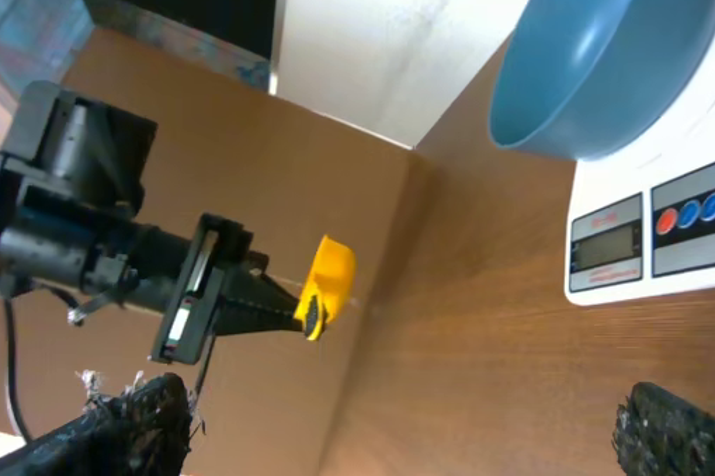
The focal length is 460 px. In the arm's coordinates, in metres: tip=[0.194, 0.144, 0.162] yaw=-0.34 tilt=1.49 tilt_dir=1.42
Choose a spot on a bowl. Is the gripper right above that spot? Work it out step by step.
Bowl: at (611, 52)
Spot straight below the gripper: right of the image
Offset right in the image ≈ 0.063 m, after correcting for the viewing angle (in raw pixels, the point is left of the landing spot)
Offset up in the image ≈ 0.172 m
Image right, in the arm's axes = (cos(yaw), sin(yaw)) = (cos(-0.34), sin(-0.34)) = (0.943, -0.333)
Image up, in the arm's axes = (-sin(yaw), cos(yaw)) = (0.333, 0.943)
Move = offset right × image right + offset up × image up = 0.063 × (0.943, -0.333) + 0.172 × (0.333, 0.943) = (0.117, 0.141) m
Target = tip + move = (0.194, 0.144) + (0.117, 0.141) = (0.311, 0.285) m
Distance to move = √(0.117² + 0.141²) = 0.183 m
Lined up (within 0.02 m)? 0.183 ≥ 0.02, so no
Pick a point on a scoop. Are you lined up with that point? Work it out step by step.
Scoop: at (328, 285)
Spot straight below the gripper: right of the image
Offset right in the image ≈ -0.140 m
Offset up in the image ≈ 0.173 m
Image right, in the arm's axes = (cos(yaw), sin(yaw)) = (cos(-0.34), sin(-0.34)) = (0.943, -0.333)
Image up, in the arm's axes = (-sin(yaw), cos(yaw)) = (0.333, 0.943)
Move = offset right × image right + offset up × image up = -0.140 × (0.943, -0.333) + 0.173 × (0.333, 0.943) = (-0.074, 0.210) m
Target = tip + move = (0.194, 0.144) + (-0.074, 0.210) = (0.120, 0.354) m
Distance to move = √((-0.074)² + 0.210²) = 0.223 m
Lined up (within 0.02 m)? 0.223 ≥ 0.02, so no
